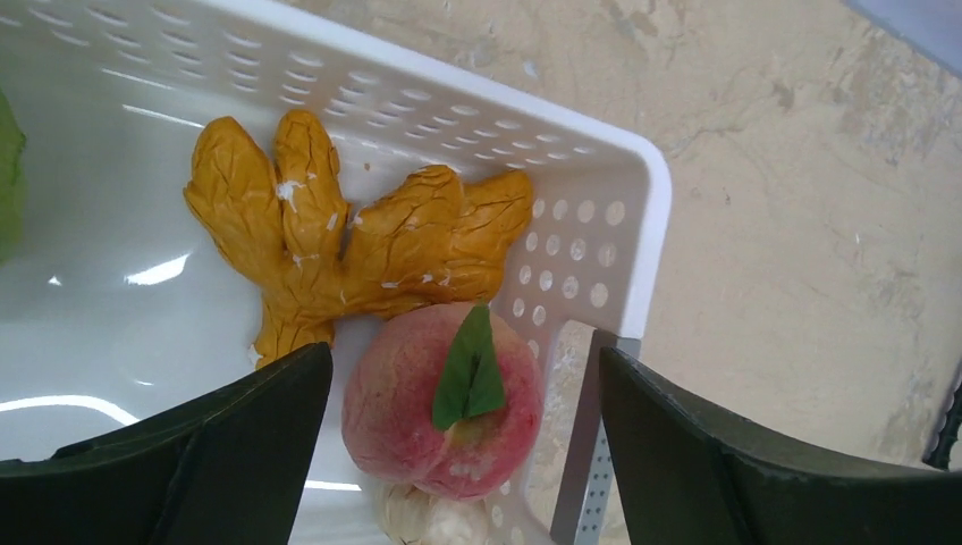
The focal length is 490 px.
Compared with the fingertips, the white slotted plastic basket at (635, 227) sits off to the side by 5.7 cm right.
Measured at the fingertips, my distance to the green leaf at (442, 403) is 1.6 cm.
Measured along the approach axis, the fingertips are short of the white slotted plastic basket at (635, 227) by 4.1 cm.
